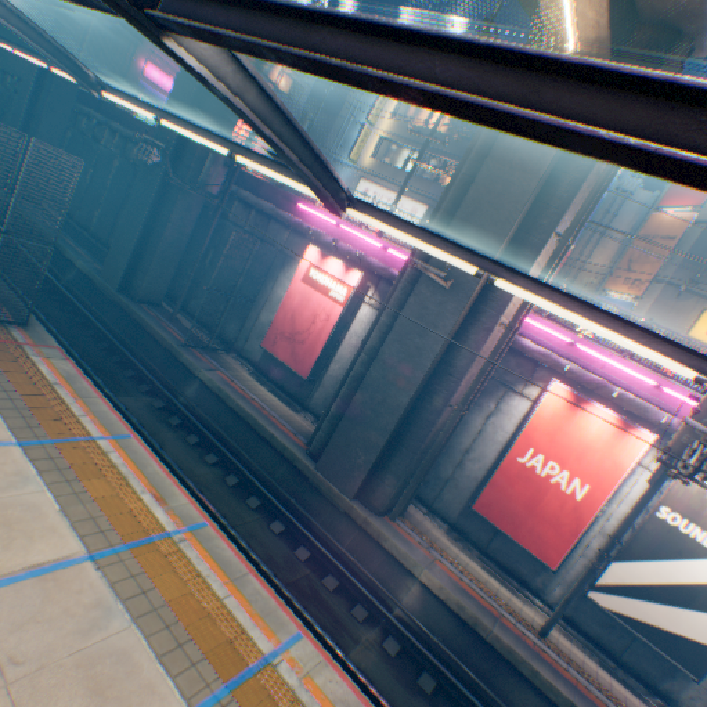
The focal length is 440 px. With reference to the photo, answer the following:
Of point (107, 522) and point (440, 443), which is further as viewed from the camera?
point (440, 443)

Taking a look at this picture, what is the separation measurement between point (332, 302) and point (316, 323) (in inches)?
39.0

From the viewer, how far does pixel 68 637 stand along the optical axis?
554cm

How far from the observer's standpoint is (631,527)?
11.4 meters

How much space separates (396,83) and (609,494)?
1196 centimetres

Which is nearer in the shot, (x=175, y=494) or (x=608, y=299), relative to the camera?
(x=175, y=494)

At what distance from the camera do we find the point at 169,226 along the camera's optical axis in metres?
18.6

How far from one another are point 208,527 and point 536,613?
921cm

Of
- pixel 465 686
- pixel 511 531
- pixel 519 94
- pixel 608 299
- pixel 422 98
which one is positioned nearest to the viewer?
pixel 519 94

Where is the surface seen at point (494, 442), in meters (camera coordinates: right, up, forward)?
(4.26, -2.69, 13.31)

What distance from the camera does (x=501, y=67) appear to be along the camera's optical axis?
6.74 ft

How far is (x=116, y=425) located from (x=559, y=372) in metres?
11.6

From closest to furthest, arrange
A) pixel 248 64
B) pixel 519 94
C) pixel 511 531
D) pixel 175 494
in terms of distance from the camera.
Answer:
pixel 519 94, pixel 248 64, pixel 175 494, pixel 511 531

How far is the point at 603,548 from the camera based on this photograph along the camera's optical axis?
410 inches

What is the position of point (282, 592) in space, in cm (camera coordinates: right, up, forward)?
(-153, -520, 939)

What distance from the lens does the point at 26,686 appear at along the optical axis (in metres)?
4.85

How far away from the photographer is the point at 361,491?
41.9 ft

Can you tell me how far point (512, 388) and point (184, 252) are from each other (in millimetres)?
16247

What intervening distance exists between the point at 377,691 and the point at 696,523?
8202 mm

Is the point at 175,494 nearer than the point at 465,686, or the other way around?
the point at 175,494

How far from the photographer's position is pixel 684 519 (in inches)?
408

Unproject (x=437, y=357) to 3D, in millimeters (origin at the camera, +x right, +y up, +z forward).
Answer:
(2251, -130, 11859)

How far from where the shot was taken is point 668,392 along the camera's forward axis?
11.4 meters
